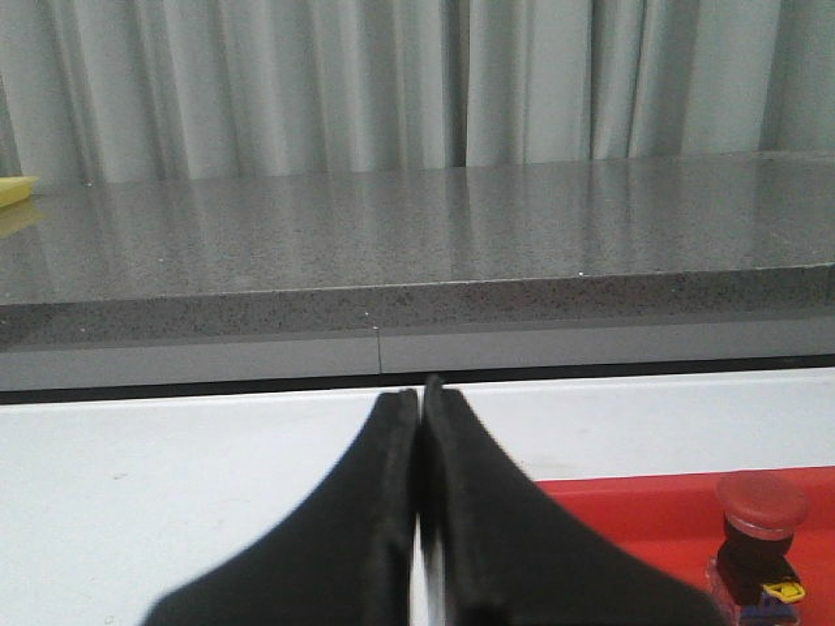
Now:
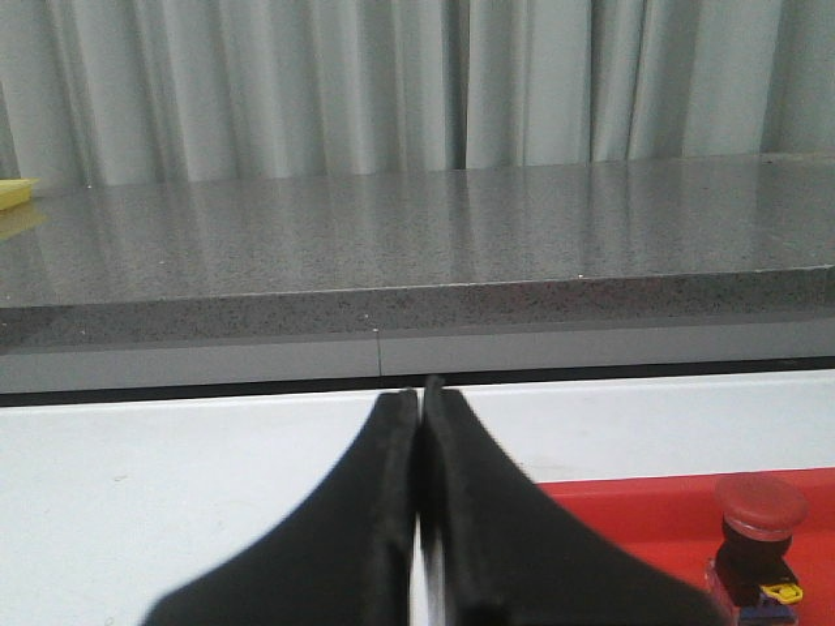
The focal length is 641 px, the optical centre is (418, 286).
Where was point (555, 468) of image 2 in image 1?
[555, 467]
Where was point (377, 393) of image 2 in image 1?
[377, 392]
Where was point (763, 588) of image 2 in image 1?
[765, 587]
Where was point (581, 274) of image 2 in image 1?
[581, 272]
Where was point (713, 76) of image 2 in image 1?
[713, 73]
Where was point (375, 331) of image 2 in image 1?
[375, 329]
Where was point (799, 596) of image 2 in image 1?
[800, 595]
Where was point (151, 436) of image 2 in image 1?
[151, 434]
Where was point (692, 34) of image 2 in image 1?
[692, 31]
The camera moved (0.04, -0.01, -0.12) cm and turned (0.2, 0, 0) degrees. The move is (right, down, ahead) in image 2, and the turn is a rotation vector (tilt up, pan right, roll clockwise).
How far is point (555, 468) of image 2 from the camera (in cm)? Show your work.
Match in image 1: (555, 467)
Lens distortion: small
With the camera's turn undone = (555, 467) rotated by (-0.2, 0, 0) degrees = (555, 469)
Shift in y = 469 - 468 = 1 px, too small to triangulate
Depth by eye ≈ 45.6 cm
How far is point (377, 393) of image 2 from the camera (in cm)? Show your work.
Match in image 1: (377, 392)
Lens distortion: small
With the camera's turn undone = (377, 392) rotated by (-0.2, 0, 0) degrees = (377, 394)
Shift in y = 394 - 393 = 1 px, too small to triangulate
Depth by eye ≈ 56.4 cm
